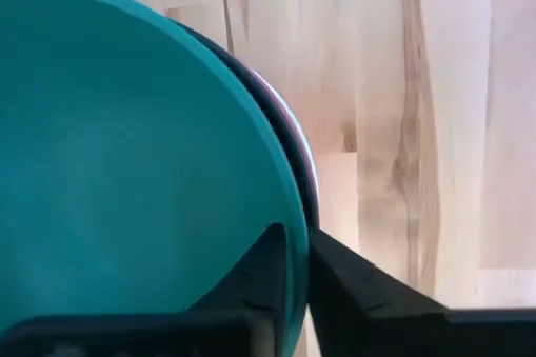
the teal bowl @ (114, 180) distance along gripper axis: 2.5 centimeters
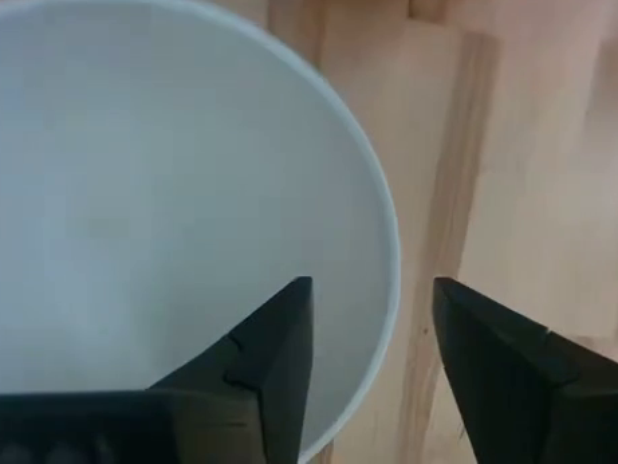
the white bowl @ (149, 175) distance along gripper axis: 5.5 centimeters
